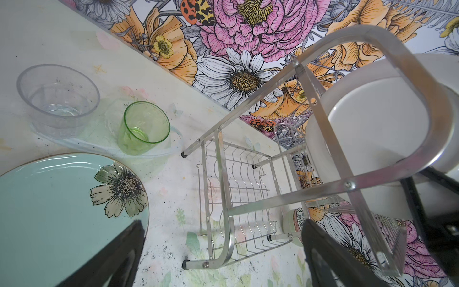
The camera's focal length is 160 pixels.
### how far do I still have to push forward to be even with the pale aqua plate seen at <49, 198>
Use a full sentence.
Ignoring sideways offset, the pale aqua plate seen at <49, 198> is ahead of the fingertips along the gripper's pointing direction by 118 mm.

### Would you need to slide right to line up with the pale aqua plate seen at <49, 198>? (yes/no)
no

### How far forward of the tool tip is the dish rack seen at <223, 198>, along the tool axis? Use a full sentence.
In the gripper's forward direction, the gap from the tips to the dish rack seen at <223, 198> measures 138 mm.

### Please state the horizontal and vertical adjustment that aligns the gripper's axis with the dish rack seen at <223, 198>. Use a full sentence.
The in-plane displacement from the gripper axis to the dish rack seen at <223, 198> amounts to 3 mm to the right and 119 mm down.

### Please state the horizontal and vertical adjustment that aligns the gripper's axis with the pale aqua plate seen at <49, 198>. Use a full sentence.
To line the gripper up with the pale aqua plate seen at <49, 198> in its own frame, it should move 257 mm to the left and 96 mm down.

